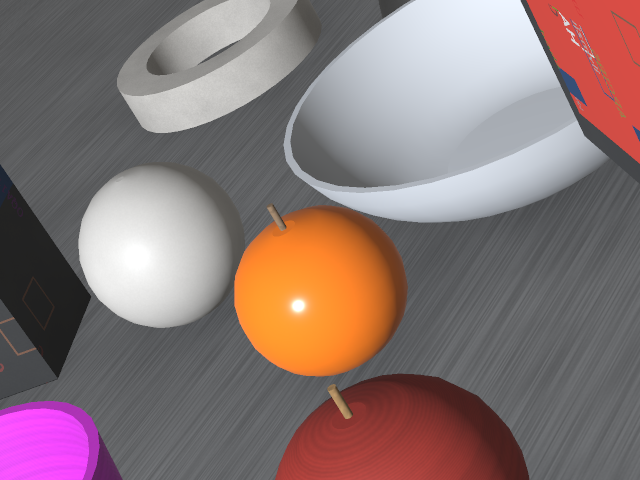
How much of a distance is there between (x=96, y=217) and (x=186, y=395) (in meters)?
0.078

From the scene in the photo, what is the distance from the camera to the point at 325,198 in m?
0.676

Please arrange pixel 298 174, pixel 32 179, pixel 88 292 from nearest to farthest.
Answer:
pixel 298 174 → pixel 88 292 → pixel 32 179

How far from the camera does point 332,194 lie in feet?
1.890

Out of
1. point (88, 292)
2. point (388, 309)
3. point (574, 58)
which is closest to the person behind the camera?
point (574, 58)

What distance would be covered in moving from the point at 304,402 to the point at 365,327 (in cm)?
4.3

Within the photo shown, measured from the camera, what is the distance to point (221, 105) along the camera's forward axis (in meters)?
0.805

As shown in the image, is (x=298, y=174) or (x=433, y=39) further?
(x=433, y=39)

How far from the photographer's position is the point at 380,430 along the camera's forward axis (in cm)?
40.5

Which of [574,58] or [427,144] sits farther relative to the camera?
[427,144]

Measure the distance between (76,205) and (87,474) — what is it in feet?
1.403

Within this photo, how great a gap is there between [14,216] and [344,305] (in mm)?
202

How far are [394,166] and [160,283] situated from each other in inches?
4.34

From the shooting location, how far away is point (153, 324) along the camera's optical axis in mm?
623

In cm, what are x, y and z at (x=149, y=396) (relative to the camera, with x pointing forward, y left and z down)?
(61.0, 6.6, 6.1)

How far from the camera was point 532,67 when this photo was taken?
2.179 feet

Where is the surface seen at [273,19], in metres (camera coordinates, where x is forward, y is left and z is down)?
(0.815, 0.024, -0.114)

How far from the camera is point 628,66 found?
313mm

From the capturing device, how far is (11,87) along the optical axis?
102.1 cm

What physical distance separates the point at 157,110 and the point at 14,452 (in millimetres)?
397

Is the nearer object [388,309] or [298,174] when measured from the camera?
[388,309]

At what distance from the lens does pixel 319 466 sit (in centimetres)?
40.7

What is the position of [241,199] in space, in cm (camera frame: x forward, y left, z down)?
(71.5, 3.6, -1.8)
